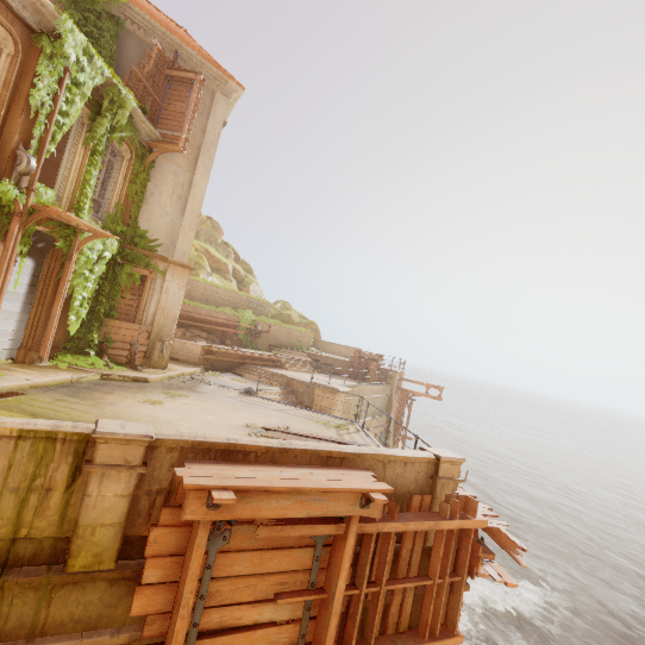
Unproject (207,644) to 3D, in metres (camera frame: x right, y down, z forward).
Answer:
(-1.40, 3.90, 4.80)

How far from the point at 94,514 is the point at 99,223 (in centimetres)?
1178

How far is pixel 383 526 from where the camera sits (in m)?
5.66

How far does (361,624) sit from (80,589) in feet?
13.3

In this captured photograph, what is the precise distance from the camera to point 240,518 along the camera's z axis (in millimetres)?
4459

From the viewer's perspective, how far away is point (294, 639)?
535 centimetres

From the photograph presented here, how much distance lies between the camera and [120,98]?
38.8ft

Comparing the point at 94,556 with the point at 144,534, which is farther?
the point at 144,534

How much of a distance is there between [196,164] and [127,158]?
2.97 m

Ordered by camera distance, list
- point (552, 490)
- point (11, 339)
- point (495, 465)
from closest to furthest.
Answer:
point (11, 339), point (552, 490), point (495, 465)

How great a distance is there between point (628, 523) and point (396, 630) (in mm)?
43074

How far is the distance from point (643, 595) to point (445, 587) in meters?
26.2

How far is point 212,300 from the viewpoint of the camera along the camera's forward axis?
24.2m

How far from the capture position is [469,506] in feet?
22.0

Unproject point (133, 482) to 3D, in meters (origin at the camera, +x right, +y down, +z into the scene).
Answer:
(-2.16, 1.82, 4.44)

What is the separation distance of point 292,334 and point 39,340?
17501 mm

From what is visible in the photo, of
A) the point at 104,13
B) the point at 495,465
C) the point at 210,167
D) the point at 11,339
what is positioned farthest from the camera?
the point at 495,465

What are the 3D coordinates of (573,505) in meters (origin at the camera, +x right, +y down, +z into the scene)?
(24.64, 17.89, 38.45)

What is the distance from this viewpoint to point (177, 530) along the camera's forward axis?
4558 mm

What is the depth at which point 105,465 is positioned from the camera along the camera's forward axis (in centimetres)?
425

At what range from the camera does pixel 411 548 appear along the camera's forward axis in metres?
6.30

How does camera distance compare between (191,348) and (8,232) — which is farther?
(191,348)

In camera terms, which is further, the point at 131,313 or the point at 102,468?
the point at 131,313
